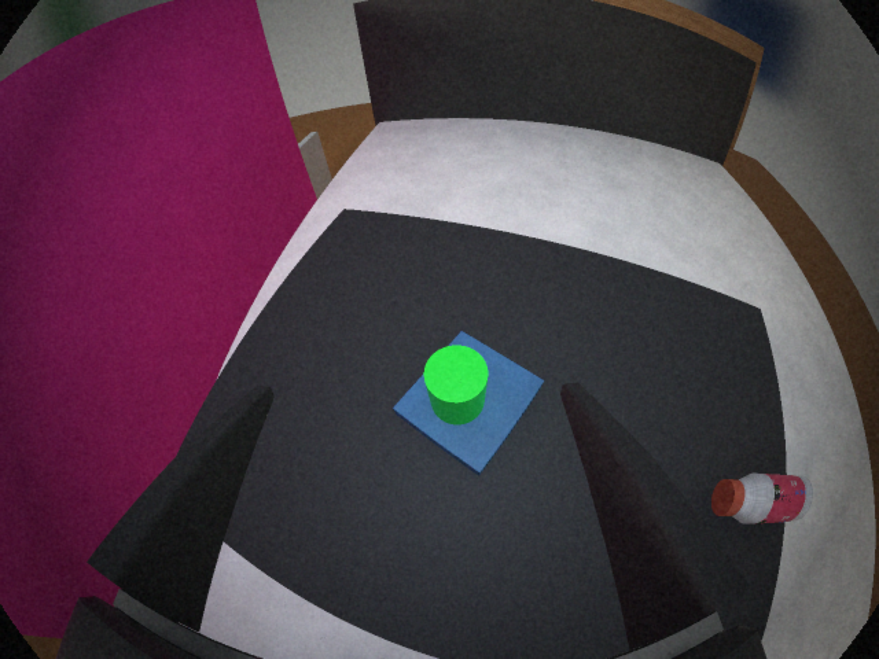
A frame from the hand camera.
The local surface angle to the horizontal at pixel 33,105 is 90 degrees.
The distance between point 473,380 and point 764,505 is 0.26 meters.
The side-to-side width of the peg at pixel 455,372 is 0.04 meters.
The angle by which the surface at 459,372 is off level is 0 degrees.
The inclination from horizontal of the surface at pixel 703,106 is 90 degrees.
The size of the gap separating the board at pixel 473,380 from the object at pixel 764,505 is 0.18 meters.
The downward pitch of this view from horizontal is 55 degrees.
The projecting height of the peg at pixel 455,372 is 0.04 meters.
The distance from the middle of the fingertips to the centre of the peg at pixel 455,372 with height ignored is 0.05 meters.
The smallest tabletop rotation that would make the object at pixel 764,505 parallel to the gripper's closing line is 19 degrees.
